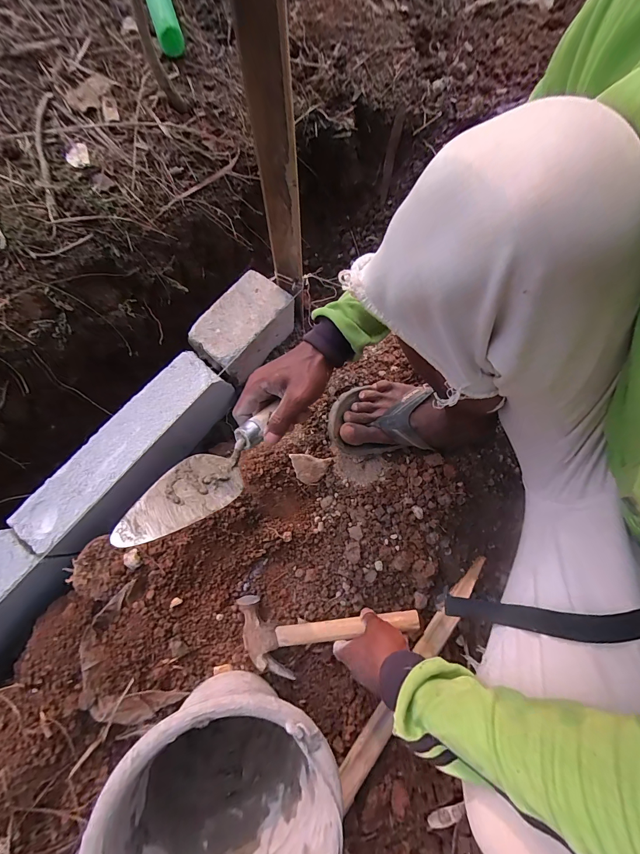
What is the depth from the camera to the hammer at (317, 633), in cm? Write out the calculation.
Edge pixels: (239, 610), (420, 627)
True size parallel to the image plane ≈ 26.6 cm
Size in the image = √((420 - 239)² + (627 - 610)²) = 182 px
Focal length ≈ 340 px
Distance = focal length × true size / size in the image = 340 × 26.6 / 182 = 49.7 cm
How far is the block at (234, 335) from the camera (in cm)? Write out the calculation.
Edge pixels: (281, 287), (209, 364)
True size parallel to the image plane ≈ 19.2 cm
Size in the image = √((281 - 209)² + (364 - 287)²) = 105 px
Distance = focal length × true size / size in the image = 340 × 19.2 / 105 = 62.2 cm
